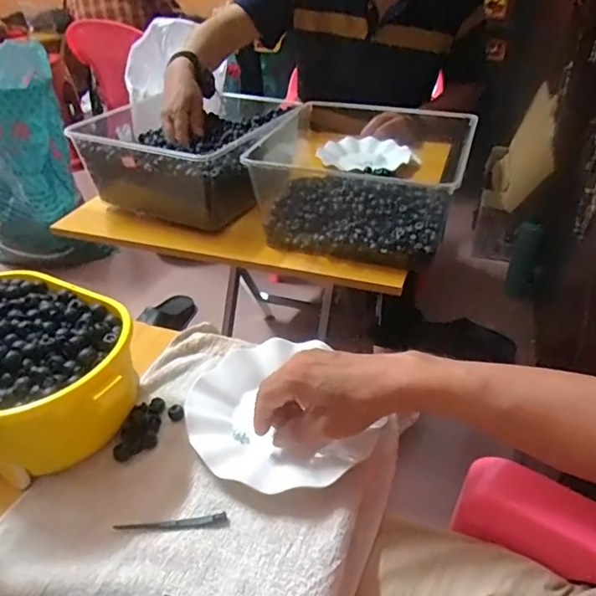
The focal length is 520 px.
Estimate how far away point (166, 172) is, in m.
0.855
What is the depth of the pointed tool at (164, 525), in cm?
42.5
